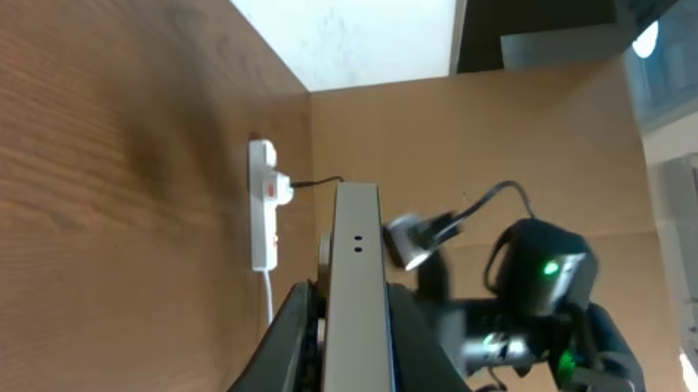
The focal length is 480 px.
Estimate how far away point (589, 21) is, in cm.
112.4
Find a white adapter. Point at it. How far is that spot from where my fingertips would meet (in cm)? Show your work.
Where the fingertips would meet: at (359, 308), depth ~ 9.5 cm
White adapter: at (269, 184), depth ~ 75.5 cm
Forward = object depth - fingertip depth = 75.5 - 9.5 = 66.0 cm
Right of the fingertips ~ -14.7 cm
Down from the fingertips ~ 3.8 cm
Straight-line distance = sqrt(forward**2 + right**2 + down**2) = sqrt(66.0**2 + (-14.7)**2 + 3.8**2) = 67.7 cm
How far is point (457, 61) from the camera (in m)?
1.14
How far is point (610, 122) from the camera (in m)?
1.11
